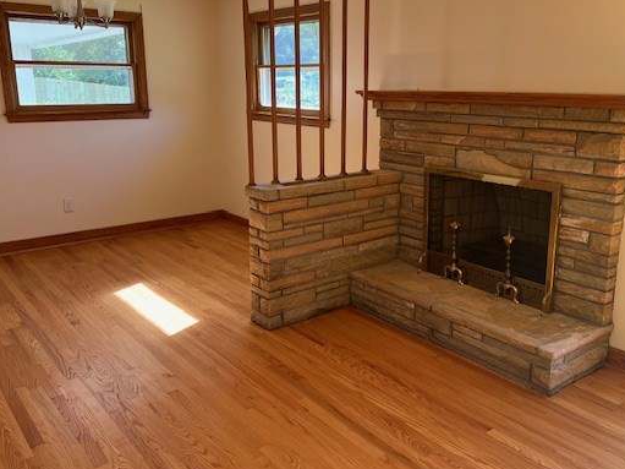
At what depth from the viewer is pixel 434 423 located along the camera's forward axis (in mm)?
2420

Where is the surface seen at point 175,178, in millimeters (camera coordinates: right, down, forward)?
(-1356, -559, 5696)

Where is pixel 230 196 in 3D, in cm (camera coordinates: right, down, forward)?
(-84, -39, 589)

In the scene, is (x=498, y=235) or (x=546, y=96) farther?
(x=498, y=235)

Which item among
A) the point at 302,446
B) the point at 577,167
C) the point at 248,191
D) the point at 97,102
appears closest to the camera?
the point at 302,446

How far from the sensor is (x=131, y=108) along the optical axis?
531 cm

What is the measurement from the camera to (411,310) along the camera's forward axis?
10.6 feet

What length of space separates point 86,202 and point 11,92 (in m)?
1.10

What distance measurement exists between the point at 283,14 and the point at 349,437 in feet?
11.3

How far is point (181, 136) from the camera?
222 inches

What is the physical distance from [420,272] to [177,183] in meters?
3.04

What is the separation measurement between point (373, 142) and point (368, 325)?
136 cm

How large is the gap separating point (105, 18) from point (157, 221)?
2286mm

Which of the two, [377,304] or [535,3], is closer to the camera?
[535,3]

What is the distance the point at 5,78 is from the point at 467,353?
408cm

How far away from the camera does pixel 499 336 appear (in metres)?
2.74

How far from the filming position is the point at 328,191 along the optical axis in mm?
3390

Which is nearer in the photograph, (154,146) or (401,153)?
(401,153)

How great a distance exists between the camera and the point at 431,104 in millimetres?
3344

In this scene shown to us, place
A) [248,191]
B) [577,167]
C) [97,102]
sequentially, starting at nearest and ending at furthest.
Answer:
[577,167] → [248,191] → [97,102]

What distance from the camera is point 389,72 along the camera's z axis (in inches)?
151

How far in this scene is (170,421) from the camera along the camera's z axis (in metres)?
2.47

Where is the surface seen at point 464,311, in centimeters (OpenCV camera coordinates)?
(79, 40, 298)
